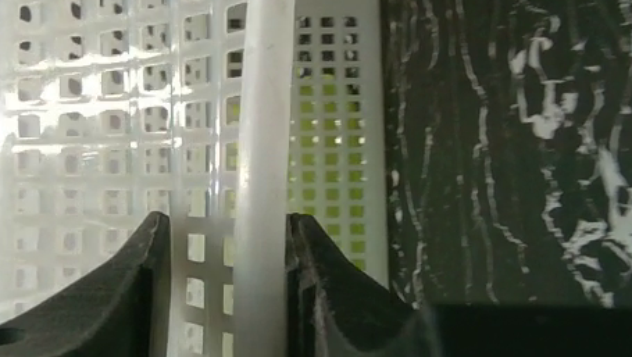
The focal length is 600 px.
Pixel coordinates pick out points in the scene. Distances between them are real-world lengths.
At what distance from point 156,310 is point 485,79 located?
0.204m

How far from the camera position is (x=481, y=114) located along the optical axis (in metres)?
0.278

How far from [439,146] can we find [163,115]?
0.192m

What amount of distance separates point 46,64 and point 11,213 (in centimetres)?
4.2

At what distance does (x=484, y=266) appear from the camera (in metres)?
0.278

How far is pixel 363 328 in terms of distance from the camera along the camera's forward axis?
0.078 m

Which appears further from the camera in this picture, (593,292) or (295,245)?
(593,292)

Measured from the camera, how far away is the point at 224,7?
133 millimetres

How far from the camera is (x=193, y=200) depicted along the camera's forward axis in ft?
0.448

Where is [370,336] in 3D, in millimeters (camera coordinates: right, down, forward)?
(6, 19, 73)

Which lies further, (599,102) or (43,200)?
(599,102)

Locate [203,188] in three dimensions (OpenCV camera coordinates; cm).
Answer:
(-2.6, 0.2, 13.5)

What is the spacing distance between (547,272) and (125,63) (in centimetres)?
17.5

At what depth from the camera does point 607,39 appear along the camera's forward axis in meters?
0.207

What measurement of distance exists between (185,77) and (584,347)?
0.122 m

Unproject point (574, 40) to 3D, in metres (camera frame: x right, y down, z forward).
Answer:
(0.092, -0.049, 0.221)

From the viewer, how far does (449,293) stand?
0.307 metres

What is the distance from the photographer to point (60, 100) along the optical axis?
0.160 metres

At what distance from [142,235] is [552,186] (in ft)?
0.553

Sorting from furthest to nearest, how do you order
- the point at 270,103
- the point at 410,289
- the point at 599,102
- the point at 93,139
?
the point at 410,289
the point at 599,102
the point at 93,139
the point at 270,103

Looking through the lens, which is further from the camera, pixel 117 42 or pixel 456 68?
pixel 456 68

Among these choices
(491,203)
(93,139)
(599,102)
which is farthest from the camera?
(491,203)

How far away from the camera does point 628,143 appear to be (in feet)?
0.657
